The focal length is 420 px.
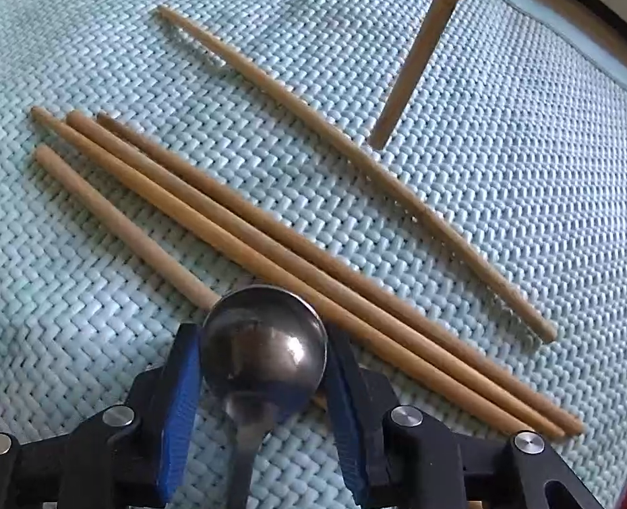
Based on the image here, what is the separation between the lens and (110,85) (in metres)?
0.16

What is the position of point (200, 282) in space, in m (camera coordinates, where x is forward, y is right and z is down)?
(0.131, -0.036, 0.009)

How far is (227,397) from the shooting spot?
10.7cm

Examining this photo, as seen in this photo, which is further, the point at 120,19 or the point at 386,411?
the point at 120,19

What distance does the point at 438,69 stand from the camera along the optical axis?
0.20 m

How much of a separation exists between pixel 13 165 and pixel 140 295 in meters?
0.08

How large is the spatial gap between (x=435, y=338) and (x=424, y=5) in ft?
0.66

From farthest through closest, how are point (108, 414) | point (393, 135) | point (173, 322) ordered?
point (393, 135) > point (173, 322) > point (108, 414)

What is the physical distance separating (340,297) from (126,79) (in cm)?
13.2

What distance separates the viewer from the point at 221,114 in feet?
0.53

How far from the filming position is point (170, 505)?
107 mm

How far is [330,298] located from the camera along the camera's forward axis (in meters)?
0.14

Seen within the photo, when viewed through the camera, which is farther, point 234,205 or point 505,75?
point 505,75

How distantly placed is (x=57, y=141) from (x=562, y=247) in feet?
0.74

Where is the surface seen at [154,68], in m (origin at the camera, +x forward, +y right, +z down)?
(0.165, -0.070, -0.085)

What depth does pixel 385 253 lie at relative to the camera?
151 mm

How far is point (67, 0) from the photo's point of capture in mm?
175

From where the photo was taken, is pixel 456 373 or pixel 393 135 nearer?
pixel 456 373

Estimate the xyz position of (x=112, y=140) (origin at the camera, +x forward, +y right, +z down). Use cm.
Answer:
(14.3, -7.7, -4.4)

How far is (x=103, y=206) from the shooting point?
13.2 centimetres

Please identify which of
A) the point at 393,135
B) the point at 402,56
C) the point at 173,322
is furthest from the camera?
the point at 402,56

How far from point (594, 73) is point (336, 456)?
30.9 cm

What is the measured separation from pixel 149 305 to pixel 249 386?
0.05 meters
